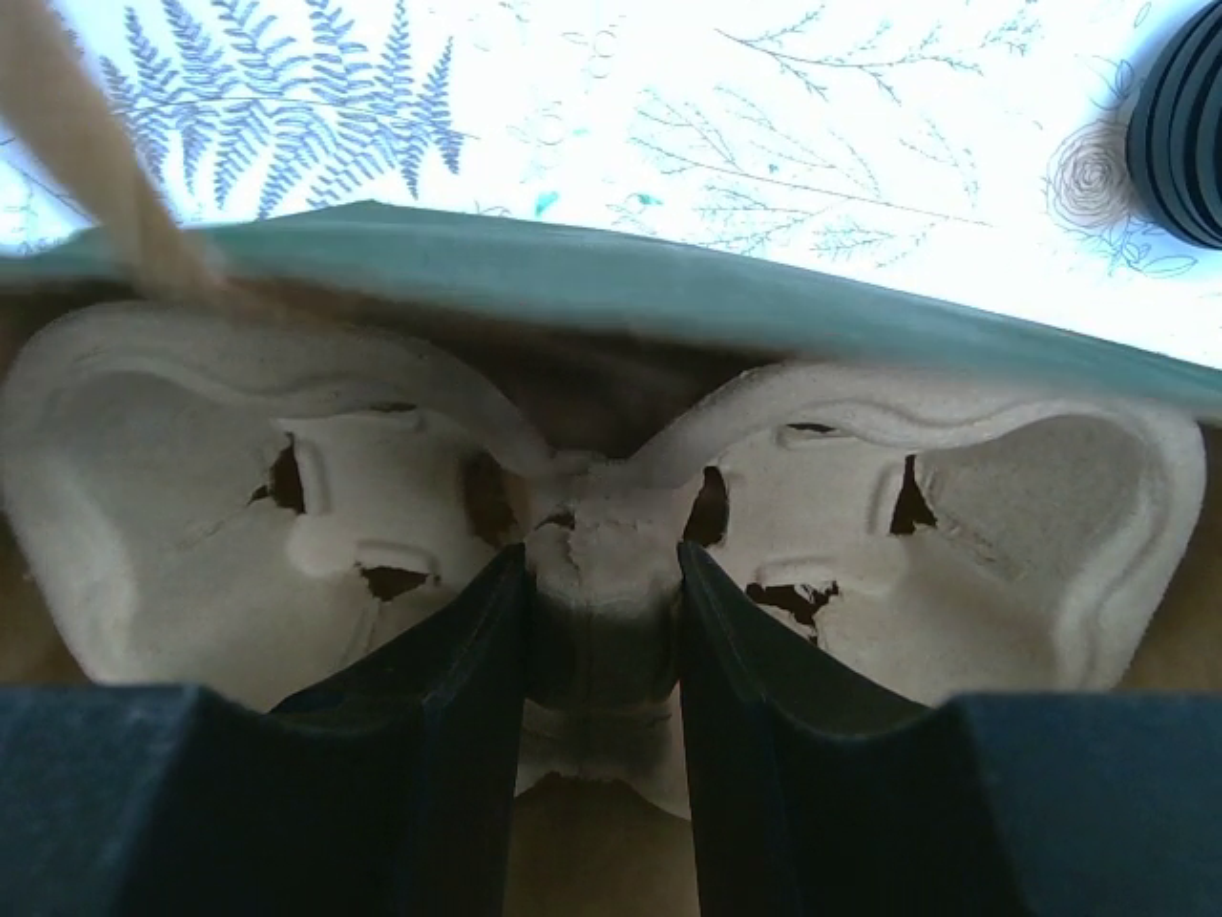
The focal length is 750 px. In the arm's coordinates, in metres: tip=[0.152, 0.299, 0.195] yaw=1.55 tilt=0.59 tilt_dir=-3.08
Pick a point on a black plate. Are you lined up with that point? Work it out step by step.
Black plate: at (1138, 148)
Where the gripper would land: (604, 563)
Offset right in the image ≈ 0.183 m
Offset up in the image ≈ 0.096 m
Image right, in the arm's axes = (cos(yaw), sin(yaw)) = (cos(1.55), sin(1.55)) = (0.021, 1.000)
Image up, in the arm's axes = (-sin(yaw), cos(yaw)) = (-1.000, 0.021)
Move = offset right × image right + offset up × image up = 0.183 × (0.021, 1.000) + 0.096 × (-1.000, 0.021) = (-0.092, 0.185) m
Target = tip + move = (0.152, 0.299) + (-0.092, 0.185) = (0.060, 0.484) m
Length of the move = √((-0.092)² + 0.185²) = 0.207 m
Lined up (within 0.02 m)? 0.207 ≥ 0.02, so no
